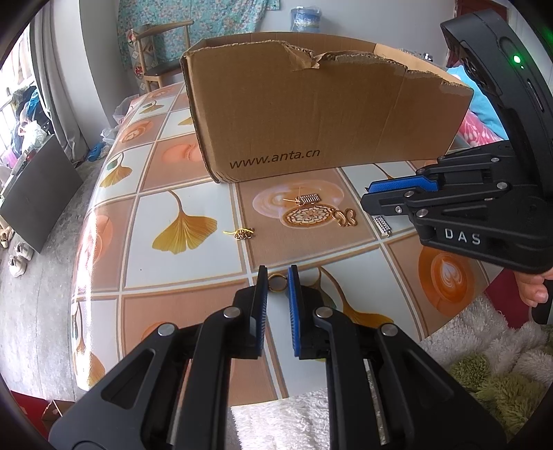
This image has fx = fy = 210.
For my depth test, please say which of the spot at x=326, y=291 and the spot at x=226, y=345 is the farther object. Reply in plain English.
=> Comparing the spot at x=226, y=345 and the spot at x=326, y=291, the more distant object is the spot at x=326, y=291.
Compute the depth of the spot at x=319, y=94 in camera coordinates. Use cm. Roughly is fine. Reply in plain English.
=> From where the picture was taken, the spot at x=319, y=94 is about 13 cm away.
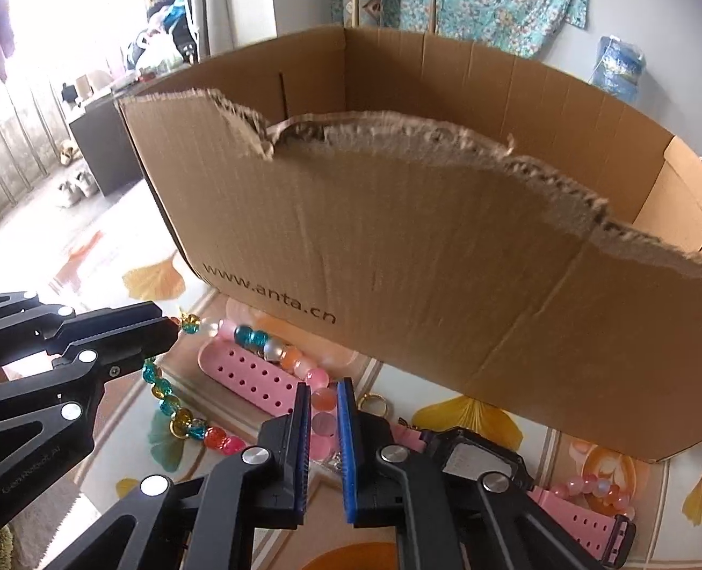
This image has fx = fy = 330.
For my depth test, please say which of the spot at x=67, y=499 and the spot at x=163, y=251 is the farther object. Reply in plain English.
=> Comparing the spot at x=163, y=251 and the spot at x=67, y=499, the more distant object is the spot at x=163, y=251.
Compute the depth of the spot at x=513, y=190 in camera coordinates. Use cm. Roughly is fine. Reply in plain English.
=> From where the picture was taken, the spot at x=513, y=190 is about 6 cm away.
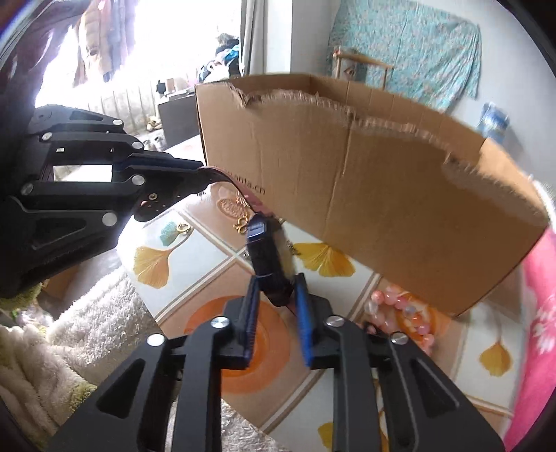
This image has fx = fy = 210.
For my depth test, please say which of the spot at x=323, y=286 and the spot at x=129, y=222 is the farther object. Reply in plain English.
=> Comparing the spot at x=129, y=222 and the spot at x=323, y=286, the more distant object is the spot at x=129, y=222.
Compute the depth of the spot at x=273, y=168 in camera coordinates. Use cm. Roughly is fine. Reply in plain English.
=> From where the picture was taken, the spot at x=273, y=168 is about 19 cm away.
